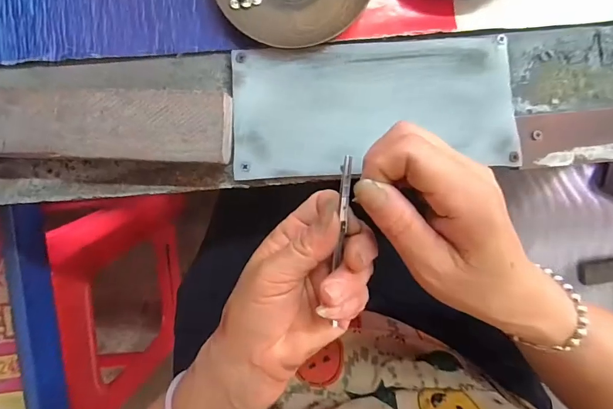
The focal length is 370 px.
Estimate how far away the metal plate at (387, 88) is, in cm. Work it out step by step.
Endpoints: (232, 116), (511, 99)
Real span ~ 20.0 cm
Apparent span = sqrt((511 - 232)**2 + (116 - 99)**2) = 280 px
Depth = focal length * real span / apparent span = 370 * 20.0 / 280 = 26.4 cm
